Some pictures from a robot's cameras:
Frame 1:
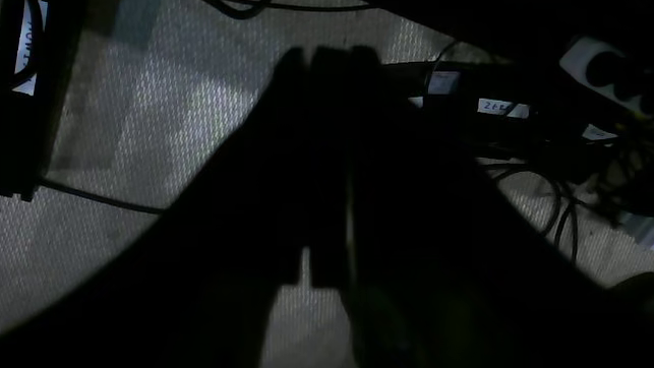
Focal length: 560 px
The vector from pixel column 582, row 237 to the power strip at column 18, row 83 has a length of 28.5 inches.
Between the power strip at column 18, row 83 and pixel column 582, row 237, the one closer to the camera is the power strip at column 18, row 83.
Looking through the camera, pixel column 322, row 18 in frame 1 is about 22.2 inches away.
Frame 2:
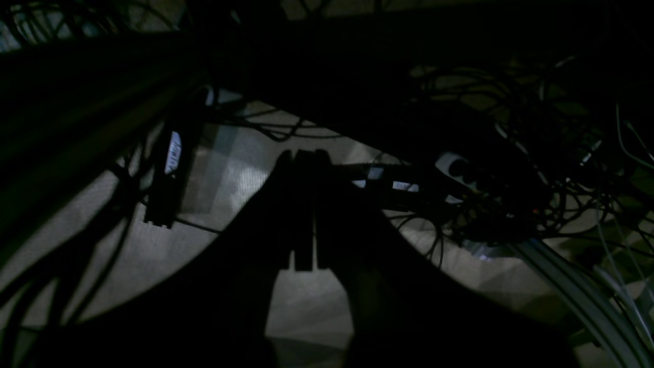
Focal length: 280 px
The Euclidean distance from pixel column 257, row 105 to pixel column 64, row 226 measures 16.9 inches.
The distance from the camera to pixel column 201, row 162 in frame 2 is 22.0 inches.
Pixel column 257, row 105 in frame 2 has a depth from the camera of 20.7 inches.
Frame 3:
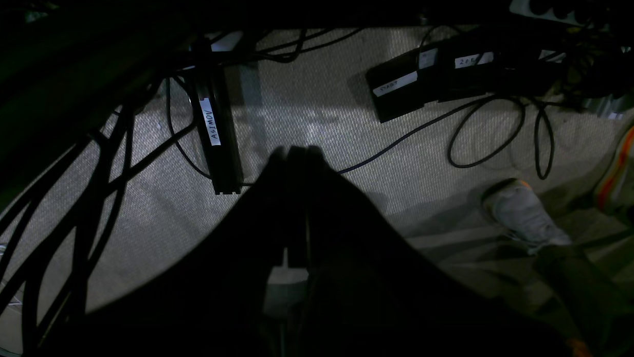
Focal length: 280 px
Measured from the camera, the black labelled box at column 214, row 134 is 19.7 inches away.
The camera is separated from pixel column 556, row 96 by 23.1 inches.
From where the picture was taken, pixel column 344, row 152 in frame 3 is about 24.8 inches away.
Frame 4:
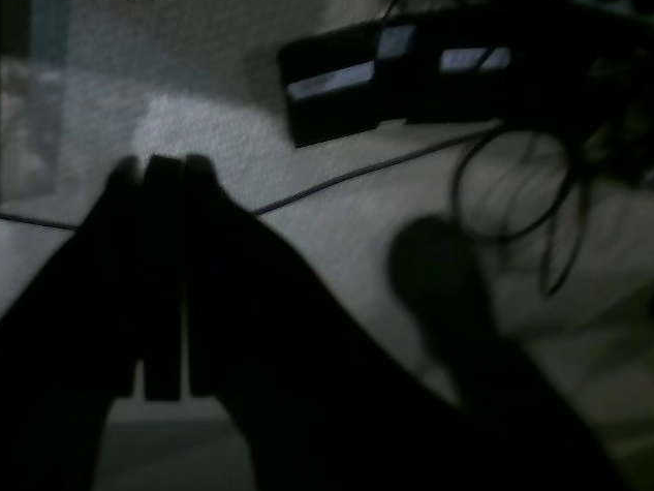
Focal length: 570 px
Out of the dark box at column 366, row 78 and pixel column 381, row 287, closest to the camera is the dark box at column 366, row 78.
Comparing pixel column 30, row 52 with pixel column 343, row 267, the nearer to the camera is pixel column 30, row 52.
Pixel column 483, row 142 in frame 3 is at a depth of 25.1 inches.
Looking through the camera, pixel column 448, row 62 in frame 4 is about 23.3 inches away.
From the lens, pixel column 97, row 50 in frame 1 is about 21.6 inches away.
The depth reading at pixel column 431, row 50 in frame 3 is 20.4 inches.
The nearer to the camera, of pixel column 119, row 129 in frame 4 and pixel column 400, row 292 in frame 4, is pixel column 119, row 129 in frame 4.
